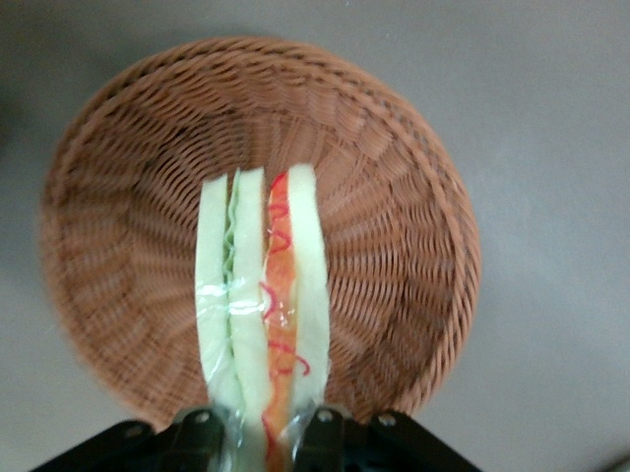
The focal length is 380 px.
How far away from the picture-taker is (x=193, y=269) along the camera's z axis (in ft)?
0.96

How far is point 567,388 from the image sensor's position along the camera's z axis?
1.014 feet

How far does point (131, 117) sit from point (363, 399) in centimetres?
25.1

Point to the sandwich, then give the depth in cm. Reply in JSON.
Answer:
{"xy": [261, 316], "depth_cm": 13.3}

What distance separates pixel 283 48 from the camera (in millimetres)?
207

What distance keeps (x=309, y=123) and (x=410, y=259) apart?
0.12 metres

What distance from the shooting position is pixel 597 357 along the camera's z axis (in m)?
0.30

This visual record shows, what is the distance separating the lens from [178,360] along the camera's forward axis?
31.3 cm

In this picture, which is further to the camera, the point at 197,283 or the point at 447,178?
the point at 447,178

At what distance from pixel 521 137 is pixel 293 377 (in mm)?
229

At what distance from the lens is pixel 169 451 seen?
9.1 cm

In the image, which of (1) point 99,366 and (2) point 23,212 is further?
(2) point 23,212

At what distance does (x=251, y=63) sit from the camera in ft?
0.70

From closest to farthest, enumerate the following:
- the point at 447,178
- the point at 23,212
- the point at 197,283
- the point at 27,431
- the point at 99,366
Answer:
the point at 197,283 → the point at 447,178 → the point at 99,366 → the point at 23,212 → the point at 27,431

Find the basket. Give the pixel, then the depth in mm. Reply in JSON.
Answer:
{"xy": [413, 216], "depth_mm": 255}

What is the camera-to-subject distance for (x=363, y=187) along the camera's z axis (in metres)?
0.26

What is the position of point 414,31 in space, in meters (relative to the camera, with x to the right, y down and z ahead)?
(0.063, -0.136, 0.248)

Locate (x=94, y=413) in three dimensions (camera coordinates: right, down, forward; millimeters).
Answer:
(-215, 166, 364)

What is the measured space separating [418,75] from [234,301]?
0.20 meters
